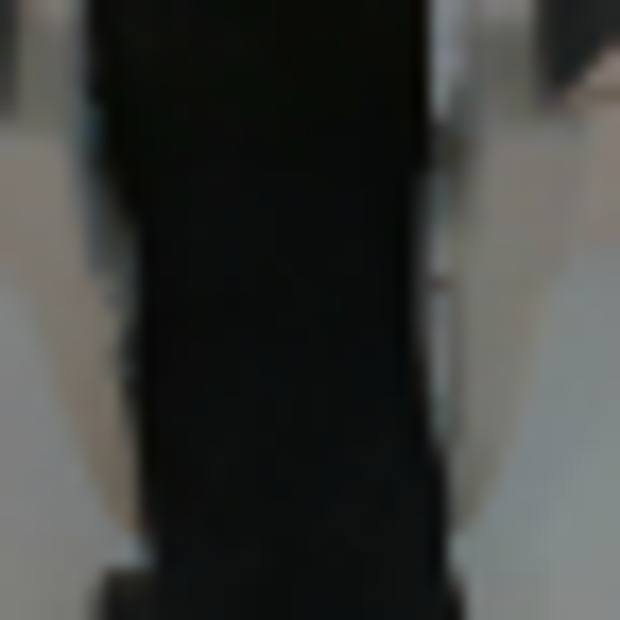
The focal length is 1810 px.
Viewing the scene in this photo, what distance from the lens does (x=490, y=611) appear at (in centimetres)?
27.6

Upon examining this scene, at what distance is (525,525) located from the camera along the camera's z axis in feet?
0.899

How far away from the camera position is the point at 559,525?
27.4 cm

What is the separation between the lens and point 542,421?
27.2 cm

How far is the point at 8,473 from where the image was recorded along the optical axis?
273 millimetres

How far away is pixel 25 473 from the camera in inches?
10.74
